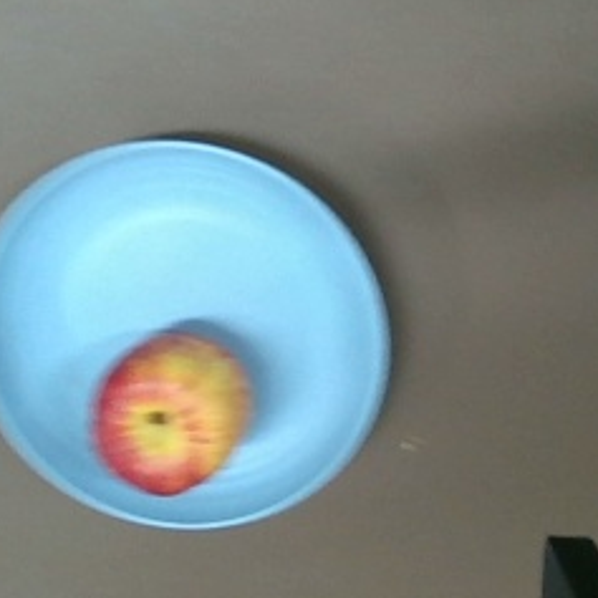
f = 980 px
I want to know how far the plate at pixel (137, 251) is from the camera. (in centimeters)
47.8 centimeters from the camera.

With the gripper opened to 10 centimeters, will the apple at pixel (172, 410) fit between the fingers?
Yep.

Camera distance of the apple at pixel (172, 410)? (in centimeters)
Looks like 43.5 centimeters.

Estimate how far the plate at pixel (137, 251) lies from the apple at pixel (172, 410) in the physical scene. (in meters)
My estimate is 0.085 meters.

